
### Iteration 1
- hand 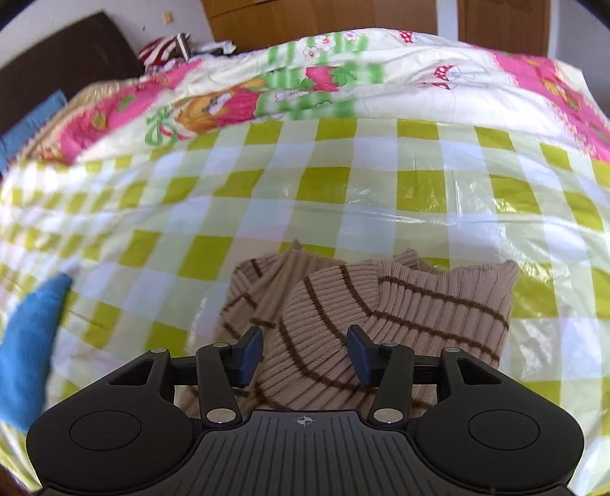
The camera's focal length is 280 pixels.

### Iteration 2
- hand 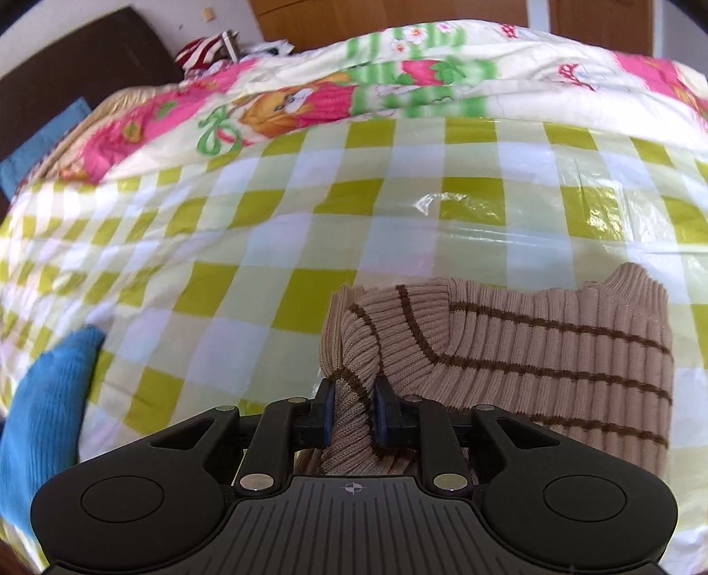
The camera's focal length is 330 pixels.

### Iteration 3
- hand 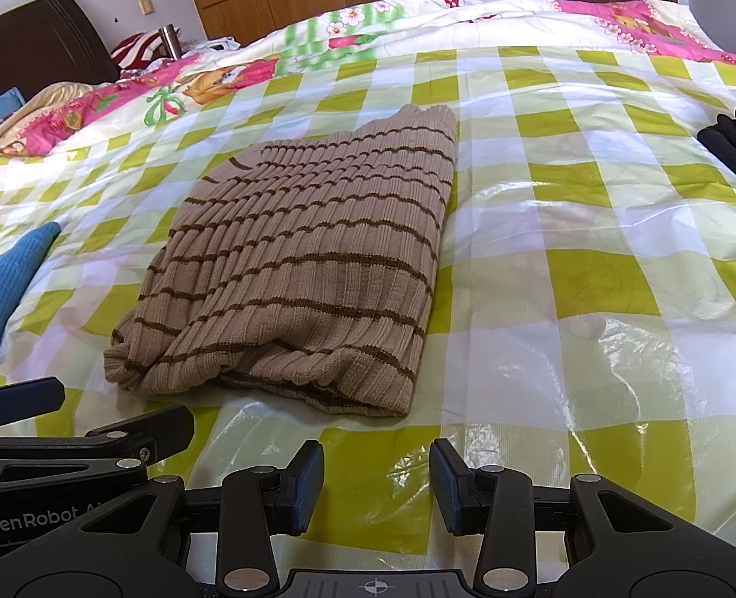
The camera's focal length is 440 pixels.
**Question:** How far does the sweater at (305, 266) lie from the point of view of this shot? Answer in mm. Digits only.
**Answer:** 217

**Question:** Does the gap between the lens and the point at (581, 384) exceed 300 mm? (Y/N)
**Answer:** N

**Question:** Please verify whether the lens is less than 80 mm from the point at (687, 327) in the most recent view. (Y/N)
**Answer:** N

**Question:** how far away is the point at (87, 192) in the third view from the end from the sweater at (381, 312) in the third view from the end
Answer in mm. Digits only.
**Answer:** 634

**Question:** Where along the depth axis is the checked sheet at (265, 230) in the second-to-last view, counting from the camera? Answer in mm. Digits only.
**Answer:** 299

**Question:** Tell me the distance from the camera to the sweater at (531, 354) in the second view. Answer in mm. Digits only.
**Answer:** 145

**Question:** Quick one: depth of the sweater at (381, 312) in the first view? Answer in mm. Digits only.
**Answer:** 193

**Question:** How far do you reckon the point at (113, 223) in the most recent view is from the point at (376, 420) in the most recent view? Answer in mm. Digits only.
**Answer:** 387

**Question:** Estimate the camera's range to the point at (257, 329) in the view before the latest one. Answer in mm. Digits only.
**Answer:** 238

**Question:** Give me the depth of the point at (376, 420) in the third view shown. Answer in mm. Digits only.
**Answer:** 191

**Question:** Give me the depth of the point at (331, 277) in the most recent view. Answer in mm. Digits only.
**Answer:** 214

